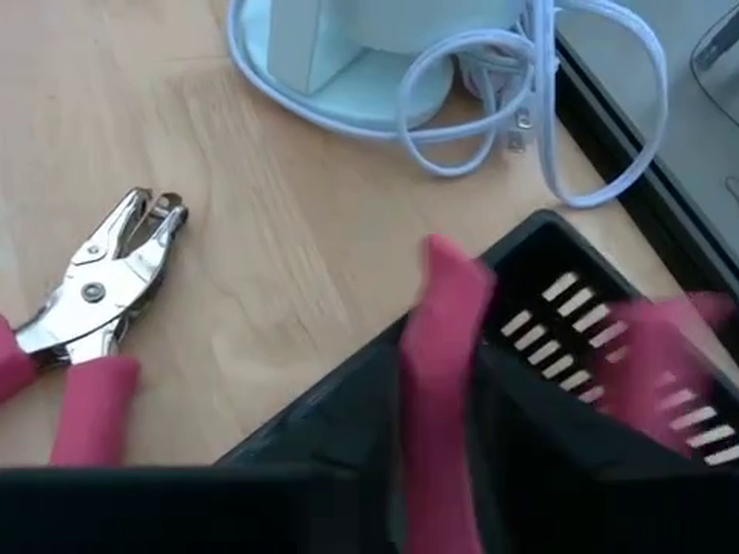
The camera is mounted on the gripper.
- depth at the spot at pixel [180, 143] (cm): 20
- the spot at pixel [688, 119]–the spot at pixel [48, 517] distance (cm): 211
- lens-to-spot at pixel [254, 262] distance (cm): 18
- 3D dist the spot at pixel [13, 257] to the spot at pixel [254, 262] (cm): 7
- distance between the spot at pixel [441, 210] and the spot at pixel [180, 143] (cm): 11
- camera depth of the spot at pixel [441, 210] (cm): 22
- the spot at pixel [688, 119] z-depth (cm): 171
